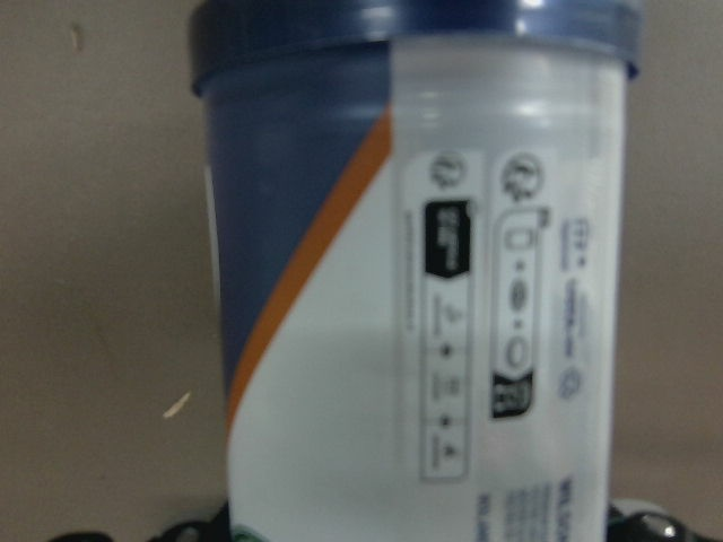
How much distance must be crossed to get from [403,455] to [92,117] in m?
0.122

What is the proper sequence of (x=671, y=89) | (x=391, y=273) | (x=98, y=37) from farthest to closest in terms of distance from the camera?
(x=671, y=89)
(x=98, y=37)
(x=391, y=273)

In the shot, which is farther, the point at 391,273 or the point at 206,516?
the point at 206,516

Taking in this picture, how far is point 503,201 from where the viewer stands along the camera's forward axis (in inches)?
3.04

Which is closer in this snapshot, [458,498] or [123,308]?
[458,498]

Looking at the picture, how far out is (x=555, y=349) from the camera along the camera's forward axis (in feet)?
0.283

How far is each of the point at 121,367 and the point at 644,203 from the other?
16.5 cm

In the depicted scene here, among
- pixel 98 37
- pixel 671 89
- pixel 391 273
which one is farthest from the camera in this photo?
pixel 671 89

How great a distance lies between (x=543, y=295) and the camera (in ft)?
0.270

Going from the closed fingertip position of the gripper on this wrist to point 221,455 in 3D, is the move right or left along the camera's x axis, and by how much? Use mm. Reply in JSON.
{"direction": "left", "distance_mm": 54}

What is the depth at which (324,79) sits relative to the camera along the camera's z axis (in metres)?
0.073

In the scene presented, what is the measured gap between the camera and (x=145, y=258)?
146 mm

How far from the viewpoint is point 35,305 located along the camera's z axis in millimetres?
143

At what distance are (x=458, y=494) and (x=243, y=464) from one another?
0.119 feet

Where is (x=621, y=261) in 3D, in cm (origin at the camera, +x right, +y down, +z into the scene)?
(8.1, -0.4, 16.5)

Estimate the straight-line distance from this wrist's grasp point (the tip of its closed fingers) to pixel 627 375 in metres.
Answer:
0.077

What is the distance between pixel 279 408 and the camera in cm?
8.3

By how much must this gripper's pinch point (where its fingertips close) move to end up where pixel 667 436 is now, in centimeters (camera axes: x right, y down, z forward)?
(8.8, -0.4, 1.2)

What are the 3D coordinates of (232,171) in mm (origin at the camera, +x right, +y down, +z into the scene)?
(-21, -16, 84)

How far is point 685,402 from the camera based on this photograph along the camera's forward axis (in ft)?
0.566

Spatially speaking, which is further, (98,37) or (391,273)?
(98,37)

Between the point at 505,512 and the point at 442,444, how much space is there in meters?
0.016

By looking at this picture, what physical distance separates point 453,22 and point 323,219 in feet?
0.106

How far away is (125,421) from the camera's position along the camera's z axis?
0.149 m

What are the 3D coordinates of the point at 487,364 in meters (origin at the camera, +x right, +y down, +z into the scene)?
(0.019, 0.014, 0.080)

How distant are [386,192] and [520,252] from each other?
0.022 m
